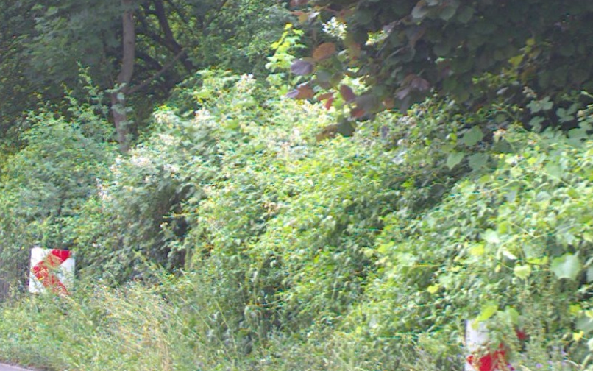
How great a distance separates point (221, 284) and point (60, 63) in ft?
32.1

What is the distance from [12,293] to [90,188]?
318cm

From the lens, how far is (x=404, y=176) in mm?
18381

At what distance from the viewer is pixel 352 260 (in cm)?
1837

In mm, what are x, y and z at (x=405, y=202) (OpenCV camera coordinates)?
(787, 117, 18315)

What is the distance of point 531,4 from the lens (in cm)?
1809

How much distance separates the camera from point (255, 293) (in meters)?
21.1

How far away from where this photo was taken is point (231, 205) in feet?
72.9

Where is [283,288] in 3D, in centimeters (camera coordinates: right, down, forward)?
(-10, 83, 2052)

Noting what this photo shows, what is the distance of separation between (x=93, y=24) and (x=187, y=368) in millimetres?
9707

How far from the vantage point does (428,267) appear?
51.5ft

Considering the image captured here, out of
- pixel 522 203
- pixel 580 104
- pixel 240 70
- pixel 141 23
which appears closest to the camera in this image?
pixel 522 203

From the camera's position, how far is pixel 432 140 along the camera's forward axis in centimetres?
1895

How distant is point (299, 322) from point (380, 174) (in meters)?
3.43

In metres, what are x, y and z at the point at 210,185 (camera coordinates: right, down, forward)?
(-0.78, 0.00, 23.01)

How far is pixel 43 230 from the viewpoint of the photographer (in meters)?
28.8

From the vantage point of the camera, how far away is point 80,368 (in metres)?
23.7

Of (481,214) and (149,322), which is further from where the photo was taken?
(149,322)

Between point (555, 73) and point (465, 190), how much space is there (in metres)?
1.25

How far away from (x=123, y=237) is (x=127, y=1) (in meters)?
3.84

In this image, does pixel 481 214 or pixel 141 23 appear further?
pixel 141 23

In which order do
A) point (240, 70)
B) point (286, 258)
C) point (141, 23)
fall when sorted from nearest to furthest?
point (286, 258) → point (240, 70) → point (141, 23)

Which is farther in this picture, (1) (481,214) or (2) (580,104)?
(2) (580,104)
